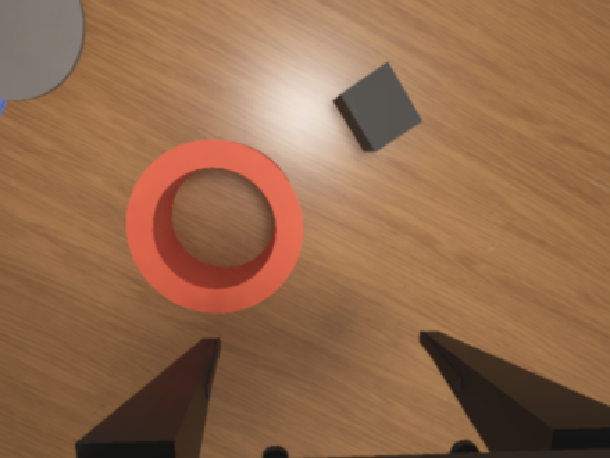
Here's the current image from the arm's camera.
Input: Could you estimate how far the coaster at <6, 15> is from the camera? A rough figure will do.
Output: Maybe 0.25 m.
Input: Give the depth of the surface at <492, 43> relative to the camera. A rough figure will do.
Output: Its depth is about 0.28 m.
Input: Need the closer of the block at <377, 108> and the surface at <371, 367> to the camera.
Output: I'd say the block at <377, 108>.
Input: What's the z-distance of the surface at <403, 2> from the camera? A rough figure will do.
Output: About 0.27 m.
Input: How much farther from the viewer is the surface at <595, 351> than the surface at <216, 128>? A rough figure will do.
Output: It's 0.06 m farther away.
Input: The surface at <607, 3> — depth? A rough figure will do.
Output: Around 0.28 m.
